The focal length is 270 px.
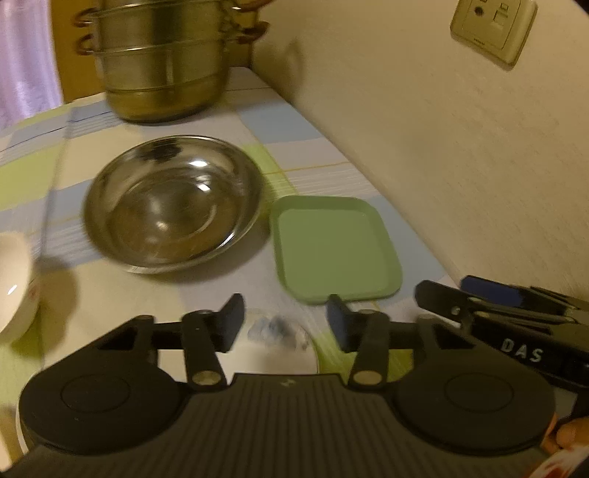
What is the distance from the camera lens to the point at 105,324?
0.207m

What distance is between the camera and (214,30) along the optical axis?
0.331 meters

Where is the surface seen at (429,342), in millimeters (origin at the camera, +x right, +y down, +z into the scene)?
(44, 34, 73)

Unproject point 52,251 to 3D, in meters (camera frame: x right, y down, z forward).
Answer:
(-0.280, 0.022, 0.236)

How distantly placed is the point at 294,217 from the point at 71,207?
0.978 feet

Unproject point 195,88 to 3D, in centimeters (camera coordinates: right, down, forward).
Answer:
(-15.4, -24.1, 39.1)

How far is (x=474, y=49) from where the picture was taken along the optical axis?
0.612 ft

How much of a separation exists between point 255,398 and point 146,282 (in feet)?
0.764

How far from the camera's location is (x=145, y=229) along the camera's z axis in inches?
10.86

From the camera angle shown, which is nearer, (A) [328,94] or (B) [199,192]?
(B) [199,192]

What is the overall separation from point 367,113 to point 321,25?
192mm

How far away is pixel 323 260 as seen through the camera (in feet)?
0.954

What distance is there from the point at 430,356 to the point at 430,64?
31.9 centimetres

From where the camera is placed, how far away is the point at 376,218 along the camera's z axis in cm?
33.4

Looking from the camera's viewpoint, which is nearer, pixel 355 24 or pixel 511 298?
pixel 511 298

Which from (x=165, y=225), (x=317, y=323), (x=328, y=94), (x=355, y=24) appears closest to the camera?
(x=317, y=323)

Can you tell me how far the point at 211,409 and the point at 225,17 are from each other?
1.553 ft

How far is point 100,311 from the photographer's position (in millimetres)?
213

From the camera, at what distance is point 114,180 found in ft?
0.941

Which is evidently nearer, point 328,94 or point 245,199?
point 245,199

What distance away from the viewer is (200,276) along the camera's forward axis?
25.9cm

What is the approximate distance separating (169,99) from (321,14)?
0.299 metres

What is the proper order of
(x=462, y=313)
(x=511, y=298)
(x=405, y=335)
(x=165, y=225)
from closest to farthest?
(x=405, y=335) < (x=462, y=313) < (x=511, y=298) < (x=165, y=225)
